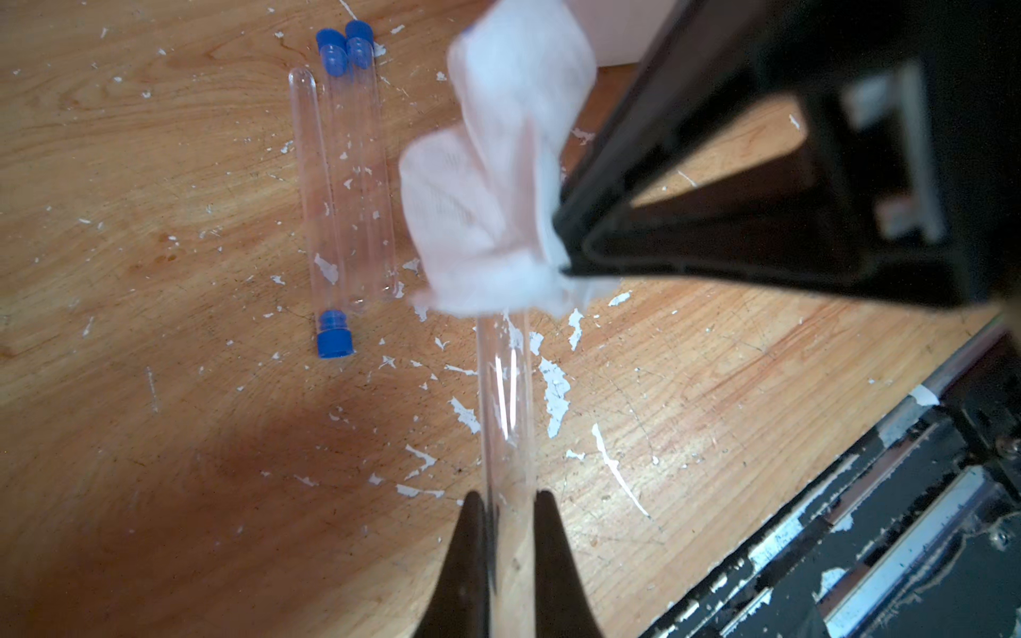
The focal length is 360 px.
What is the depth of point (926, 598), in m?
0.20
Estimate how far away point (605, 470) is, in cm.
19.1
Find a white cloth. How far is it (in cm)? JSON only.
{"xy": [519, 78], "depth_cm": 9.1}
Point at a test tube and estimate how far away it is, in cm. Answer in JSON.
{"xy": [327, 273], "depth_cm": 19.1}
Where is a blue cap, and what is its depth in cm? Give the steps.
Position in the image: (335, 344)
Opposite edges: (330, 310), (336, 357)
Span in pixels = √((336 - 330)² + (357 - 310)²) = 47 px
Physical span ≈ 2.3 cm
Distance from the camera = focal length · physical span / span in pixels = 360 · 2.3 / 47 = 17.6 cm
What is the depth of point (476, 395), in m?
0.19
